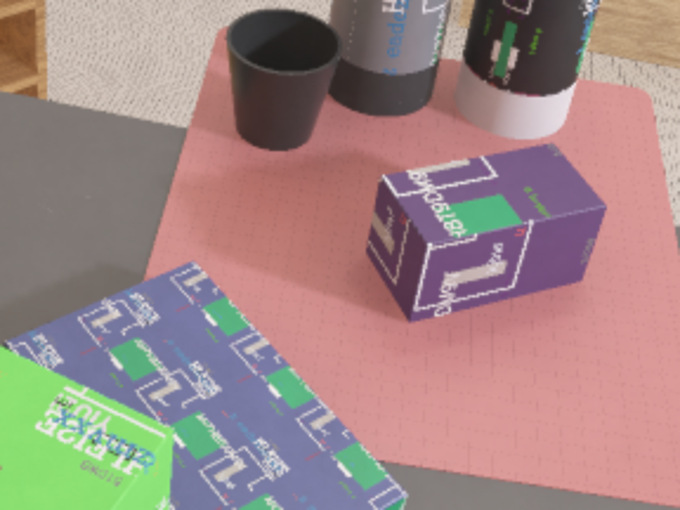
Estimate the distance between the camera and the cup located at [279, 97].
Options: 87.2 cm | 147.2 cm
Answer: 87.2 cm
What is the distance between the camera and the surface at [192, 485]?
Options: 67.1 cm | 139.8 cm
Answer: 67.1 cm
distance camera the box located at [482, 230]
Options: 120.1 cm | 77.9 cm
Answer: 77.9 cm
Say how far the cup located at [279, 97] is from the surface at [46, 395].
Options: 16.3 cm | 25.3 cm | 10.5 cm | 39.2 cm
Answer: 39.2 cm
